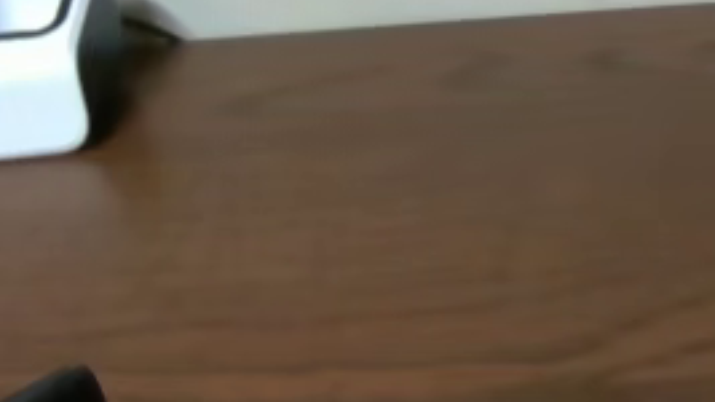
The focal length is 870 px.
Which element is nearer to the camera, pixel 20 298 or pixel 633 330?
pixel 633 330

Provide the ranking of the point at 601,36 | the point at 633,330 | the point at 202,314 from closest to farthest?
the point at 633,330 < the point at 202,314 < the point at 601,36

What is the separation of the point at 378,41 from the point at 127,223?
21.5 centimetres

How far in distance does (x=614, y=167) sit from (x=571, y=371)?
0.457 ft

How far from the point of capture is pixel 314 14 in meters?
0.60

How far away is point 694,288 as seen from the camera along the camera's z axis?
1.123ft

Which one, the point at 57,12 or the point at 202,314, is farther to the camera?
the point at 57,12

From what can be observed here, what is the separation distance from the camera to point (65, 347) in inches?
15.03

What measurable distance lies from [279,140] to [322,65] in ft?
0.29

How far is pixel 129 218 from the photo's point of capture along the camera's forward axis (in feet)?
1.48

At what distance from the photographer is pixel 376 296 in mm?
373

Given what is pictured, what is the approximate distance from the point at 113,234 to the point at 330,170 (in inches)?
4.15

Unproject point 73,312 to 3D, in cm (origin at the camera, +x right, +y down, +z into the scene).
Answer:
(-11.5, 4.5, 40.0)

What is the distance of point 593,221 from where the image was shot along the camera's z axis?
1.276ft

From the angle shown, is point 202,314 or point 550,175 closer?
point 202,314

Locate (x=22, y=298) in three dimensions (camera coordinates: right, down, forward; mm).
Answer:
(-139, 40, 414)

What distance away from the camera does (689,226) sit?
375 millimetres

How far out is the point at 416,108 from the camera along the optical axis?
0.50 meters

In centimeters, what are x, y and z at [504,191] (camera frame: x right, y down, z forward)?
(7.2, -0.5, 42.0)

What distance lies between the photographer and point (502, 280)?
36.7 cm

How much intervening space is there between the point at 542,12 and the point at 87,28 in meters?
0.28

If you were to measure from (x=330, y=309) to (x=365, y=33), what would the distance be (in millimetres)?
275

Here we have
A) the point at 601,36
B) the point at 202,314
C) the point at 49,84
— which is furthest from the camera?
the point at 601,36
